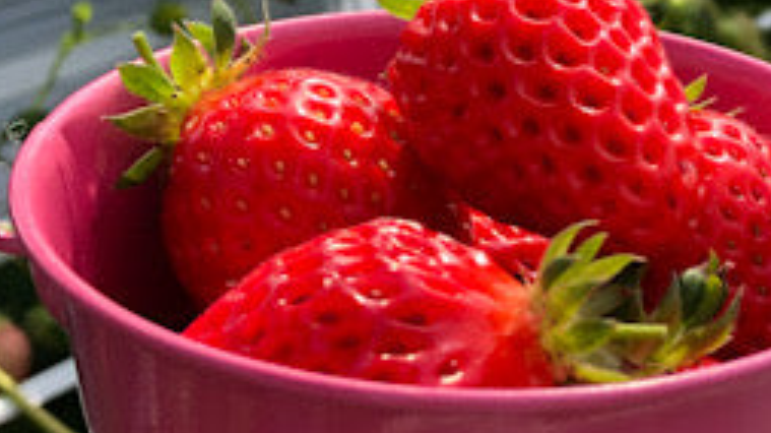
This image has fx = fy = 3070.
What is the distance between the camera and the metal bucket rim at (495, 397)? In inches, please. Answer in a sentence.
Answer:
The depth of the metal bucket rim at (495, 397) is 12.6 inches.
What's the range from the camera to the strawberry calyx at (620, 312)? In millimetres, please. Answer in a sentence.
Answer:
From the viewpoint of this photo, the strawberry calyx at (620, 312) is 362 millimetres away.
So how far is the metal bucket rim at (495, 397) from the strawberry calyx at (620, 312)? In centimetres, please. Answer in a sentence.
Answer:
The estimated distance from the strawberry calyx at (620, 312) to the metal bucket rim at (495, 397) is 4.3 centimetres.
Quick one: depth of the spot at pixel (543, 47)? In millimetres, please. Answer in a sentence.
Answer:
In this image, the depth of the spot at pixel (543, 47) is roughly 378 millimetres.
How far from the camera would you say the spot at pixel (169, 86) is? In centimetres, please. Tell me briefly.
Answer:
The spot at pixel (169, 86) sits 38.7 centimetres from the camera.
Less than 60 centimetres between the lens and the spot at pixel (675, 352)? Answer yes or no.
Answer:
Yes.
